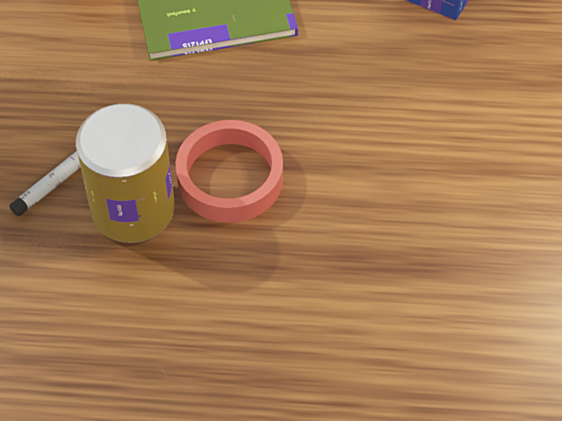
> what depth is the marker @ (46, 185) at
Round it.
1.2 meters
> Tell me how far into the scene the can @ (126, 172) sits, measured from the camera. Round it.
1.1 meters
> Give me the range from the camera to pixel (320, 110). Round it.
1.3 meters
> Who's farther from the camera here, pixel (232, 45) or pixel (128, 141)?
Pixel (232, 45)
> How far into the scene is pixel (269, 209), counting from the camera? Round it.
1.2 meters
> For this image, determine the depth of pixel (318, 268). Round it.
1.2 meters
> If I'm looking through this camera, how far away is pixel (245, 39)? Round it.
1.3 meters
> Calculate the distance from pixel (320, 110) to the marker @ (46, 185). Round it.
0.3 meters
